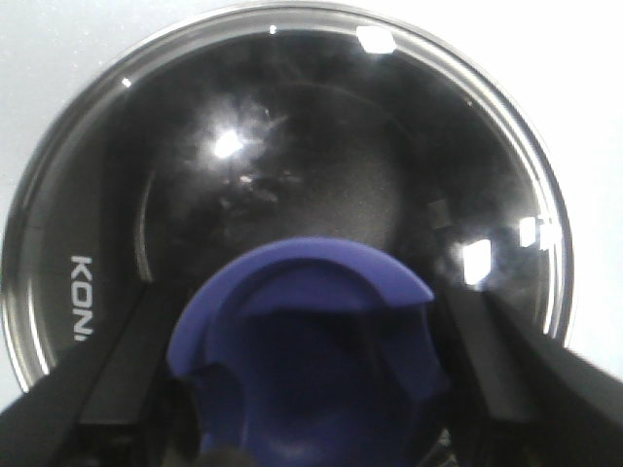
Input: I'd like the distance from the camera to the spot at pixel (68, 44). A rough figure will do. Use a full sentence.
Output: Along the camera's viewing axis, the spot at pixel (68, 44) is 0.21 m out.
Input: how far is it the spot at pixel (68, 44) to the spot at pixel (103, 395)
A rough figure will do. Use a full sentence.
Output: The distance of the spot at pixel (68, 44) from the spot at pixel (103, 395) is about 0.19 m.
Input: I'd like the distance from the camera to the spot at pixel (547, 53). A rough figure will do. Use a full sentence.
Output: Along the camera's viewing axis, the spot at pixel (547, 53) is 0.23 m out.
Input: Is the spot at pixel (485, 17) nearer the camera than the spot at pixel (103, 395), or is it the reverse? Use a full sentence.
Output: In the comparison between the spot at pixel (485, 17) and the spot at pixel (103, 395), the closer to the camera is the spot at pixel (103, 395).
